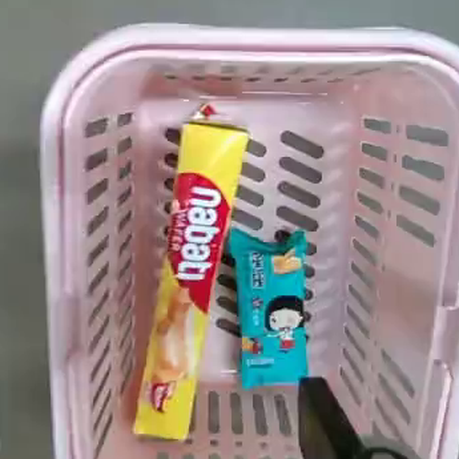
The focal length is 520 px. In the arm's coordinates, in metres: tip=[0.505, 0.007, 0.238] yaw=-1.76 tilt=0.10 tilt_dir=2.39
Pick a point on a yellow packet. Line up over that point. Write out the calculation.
Yellow packet: at (190, 268)
Going straight down, the gripper lands at: (179, 248)
Gap right in the image: about 0.007 m
Gap up in the image: about -0.011 m
Image right, in the arm's axes = (cos(yaw), sin(yaw)) = (cos(-1.76), sin(-1.76)) = (-0.188, -0.982)
Image up, in the arm's axes = (-sin(yaw), cos(yaw)) = (0.982, -0.188)
Move = gap right * image right + gap up * image up = 0.007 * (-0.188, -0.982) + (-0.011) * (0.982, -0.188) = (-0.012, -0.005) m
Target = tip + move = (0.505, 0.007) + (-0.012, -0.005) = (0.493, 0.002) m
Length of the move = sqrt((-0.012)^2 + (-0.005)^2) = 0.013 m
Already lined up (within 0.02 m)? 0.013 < 0.02, so yes
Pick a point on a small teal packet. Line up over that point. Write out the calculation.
Small teal packet: at (273, 307)
Going straight down, the gripper lands at: (179, 248)
Gap right in the image: about 0.062 m
Gap up in the image: about -0.061 m
Image right, in the arm's axes = (cos(yaw), sin(yaw)) = (cos(-1.76), sin(-1.76)) = (-0.188, -0.982)
Image up, in the arm's axes = (-sin(yaw), cos(yaw)) = (0.982, -0.188)
Move = gap right * image right + gap up * image up = 0.062 * (-0.188, -0.982) + (-0.061) * (0.982, -0.188) = (-0.072, -0.049) m
Target = tip + move = (0.505, 0.007) + (-0.072, -0.049) = (0.433, -0.042) m
Length of the move = sqrt((-0.072)^2 + (-0.049)^2) = 0.087 m
Already lined up (within 0.02 m)? 0.087 >= 0.02, so no
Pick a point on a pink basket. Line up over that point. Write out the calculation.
Pink basket: at (65, 278)
Going straight down, the gripper lands at: (179, 248)
Gap right in the image: about -0.049 m
Gap up in the image: about 0.002 m
Image right, in the arm's axes = (cos(yaw), sin(yaw)) = (cos(-1.76), sin(-1.76)) = (-0.188, -0.982)
Image up, in the arm's axes = (-sin(yaw), cos(yaw)) = (0.982, -0.188)
Move = gap right * image right + gap up * image up = -0.049 * (-0.188, -0.982) + 0.002 * (0.982, -0.188) = (0.011, 0.048) m
Target = tip + move = (0.505, 0.007) + (0.011, 0.048) = (0.516, 0.055) m
Length of the move = sqrt(0.011^2 + 0.048^2) = 0.049 m
Already lined up (within 0.02 m)? 0.049 >= 0.02, so no
